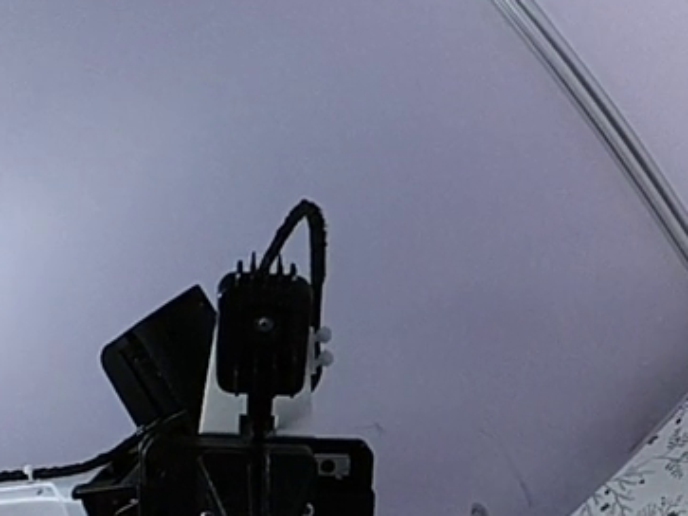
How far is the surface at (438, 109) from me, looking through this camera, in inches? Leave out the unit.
28.2

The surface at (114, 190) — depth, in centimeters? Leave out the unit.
66.9

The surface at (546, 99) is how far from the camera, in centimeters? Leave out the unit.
73.5

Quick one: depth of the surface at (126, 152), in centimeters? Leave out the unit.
67.2

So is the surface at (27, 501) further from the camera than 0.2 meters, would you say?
Yes.

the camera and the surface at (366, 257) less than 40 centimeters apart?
No.

